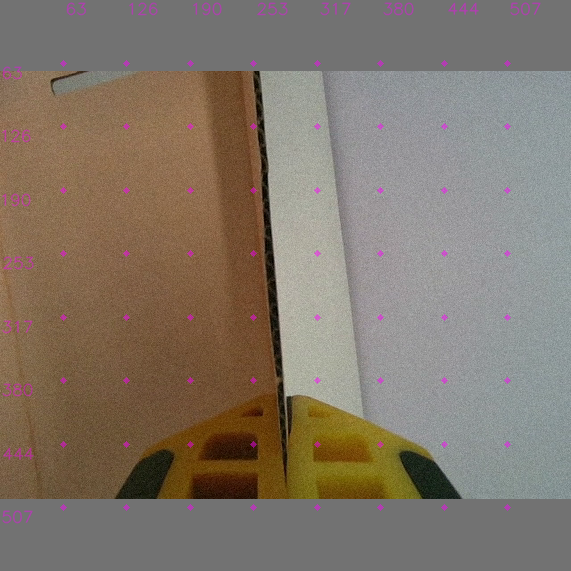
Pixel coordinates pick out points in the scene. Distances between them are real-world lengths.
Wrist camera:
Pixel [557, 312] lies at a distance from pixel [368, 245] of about 237 mm.
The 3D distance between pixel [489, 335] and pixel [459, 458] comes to 189 mm.
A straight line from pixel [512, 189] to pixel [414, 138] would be 129 mm long.
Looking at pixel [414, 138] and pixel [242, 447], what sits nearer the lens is pixel [242, 447].
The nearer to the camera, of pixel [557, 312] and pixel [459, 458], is pixel [557, 312].
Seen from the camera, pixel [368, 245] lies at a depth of 498 mm.
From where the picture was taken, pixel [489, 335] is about 438 mm away.
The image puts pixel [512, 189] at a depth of 393 mm.
